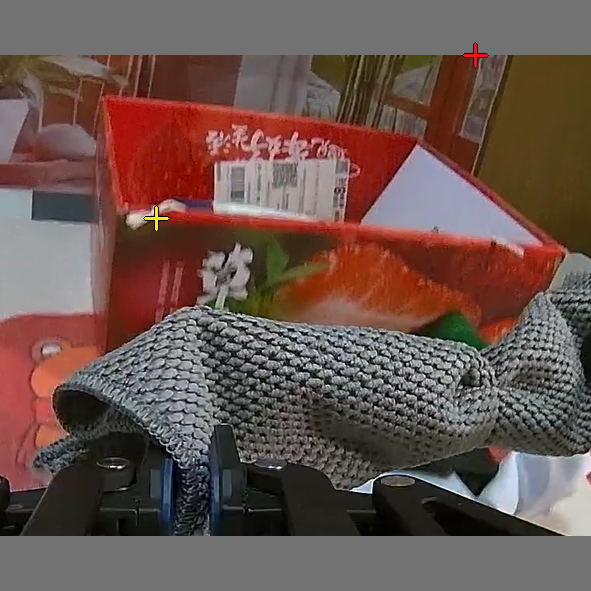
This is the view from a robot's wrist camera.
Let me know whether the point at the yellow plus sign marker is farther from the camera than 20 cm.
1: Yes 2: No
1: Yes

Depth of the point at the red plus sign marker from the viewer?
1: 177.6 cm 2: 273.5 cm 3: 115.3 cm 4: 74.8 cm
4: 74.8 cm

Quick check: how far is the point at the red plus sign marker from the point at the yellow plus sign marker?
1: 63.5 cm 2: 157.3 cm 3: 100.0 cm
1: 63.5 cm

